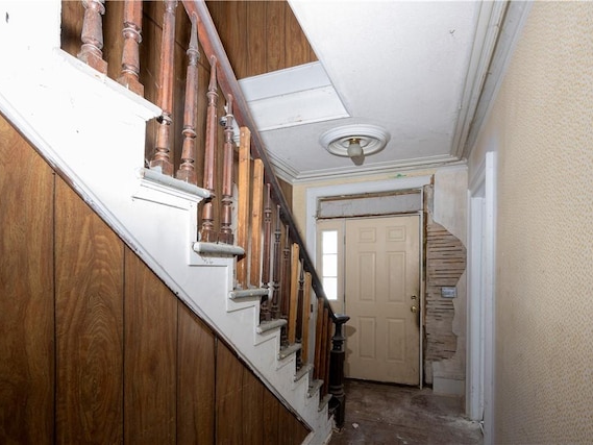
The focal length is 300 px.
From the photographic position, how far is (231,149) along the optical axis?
1.31 metres

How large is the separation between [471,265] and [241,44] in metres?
2.62

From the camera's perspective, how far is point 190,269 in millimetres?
1072

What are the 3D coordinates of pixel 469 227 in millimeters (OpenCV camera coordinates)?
(1574, 47, 2675)

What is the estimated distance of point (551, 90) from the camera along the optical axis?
926 millimetres

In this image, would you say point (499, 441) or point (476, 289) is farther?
point (476, 289)

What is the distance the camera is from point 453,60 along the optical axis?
1.55m

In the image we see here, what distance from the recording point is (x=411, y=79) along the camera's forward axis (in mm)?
1742

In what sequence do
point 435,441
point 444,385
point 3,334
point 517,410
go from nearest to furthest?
point 3,334
point 517,410
point 435,441
point 444,385

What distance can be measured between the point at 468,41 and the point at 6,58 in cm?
168

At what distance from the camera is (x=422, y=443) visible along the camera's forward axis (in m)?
2.28

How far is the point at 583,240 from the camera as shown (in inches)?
28.3

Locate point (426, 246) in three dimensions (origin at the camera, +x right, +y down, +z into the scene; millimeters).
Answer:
(1424, 261, 3234)

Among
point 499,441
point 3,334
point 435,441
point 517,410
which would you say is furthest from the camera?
point 435,441

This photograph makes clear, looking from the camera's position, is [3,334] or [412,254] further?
[412,254]

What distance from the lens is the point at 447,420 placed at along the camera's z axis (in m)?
2.57

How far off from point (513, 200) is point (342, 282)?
99.5 inches

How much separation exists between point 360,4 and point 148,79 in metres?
1.19

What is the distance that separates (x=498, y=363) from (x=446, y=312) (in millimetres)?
1715

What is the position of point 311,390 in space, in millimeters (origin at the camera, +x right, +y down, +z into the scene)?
(103, 1144, 2062)

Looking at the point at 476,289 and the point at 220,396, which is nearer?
the point at 220,396

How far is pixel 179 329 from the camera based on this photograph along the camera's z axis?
3.52 feet

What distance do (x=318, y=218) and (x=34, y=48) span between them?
3278 millimetres
